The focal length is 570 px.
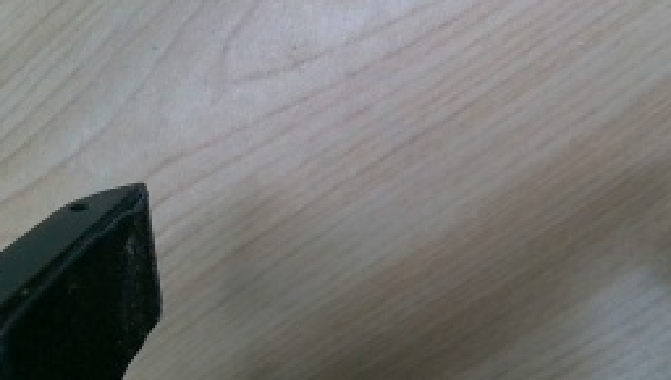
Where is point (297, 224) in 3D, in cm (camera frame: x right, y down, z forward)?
(-0.7, 0.7, 10.9)

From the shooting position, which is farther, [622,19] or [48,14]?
[48,14]

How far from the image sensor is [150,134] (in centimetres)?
11.4

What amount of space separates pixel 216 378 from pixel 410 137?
6.2 centimetres

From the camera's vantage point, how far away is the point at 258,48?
0.108 m

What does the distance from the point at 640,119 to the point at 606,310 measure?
0.034 m

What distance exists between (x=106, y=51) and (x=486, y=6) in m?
0.073

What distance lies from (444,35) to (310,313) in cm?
5.8

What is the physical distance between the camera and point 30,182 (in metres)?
0.120

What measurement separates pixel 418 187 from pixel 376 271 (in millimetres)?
18

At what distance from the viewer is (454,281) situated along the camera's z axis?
0.104 metres

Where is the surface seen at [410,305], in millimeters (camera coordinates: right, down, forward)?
(14, 22, 106)

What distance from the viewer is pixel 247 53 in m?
0.108

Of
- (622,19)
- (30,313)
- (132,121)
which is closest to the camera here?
(30,313)

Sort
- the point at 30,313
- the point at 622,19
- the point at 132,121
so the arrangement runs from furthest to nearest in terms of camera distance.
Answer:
the point at 132,121 > the point at 622,19 > the point at 30,313

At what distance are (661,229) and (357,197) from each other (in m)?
0.054

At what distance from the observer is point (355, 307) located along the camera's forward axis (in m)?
0.109

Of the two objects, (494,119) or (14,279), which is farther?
(494,119)

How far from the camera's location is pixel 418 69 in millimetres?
102

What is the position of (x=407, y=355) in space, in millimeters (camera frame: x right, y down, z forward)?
(14, 31, 107)

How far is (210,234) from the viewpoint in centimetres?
11.3

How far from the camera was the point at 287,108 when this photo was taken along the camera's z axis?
10.8cm

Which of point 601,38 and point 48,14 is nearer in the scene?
point 601,38
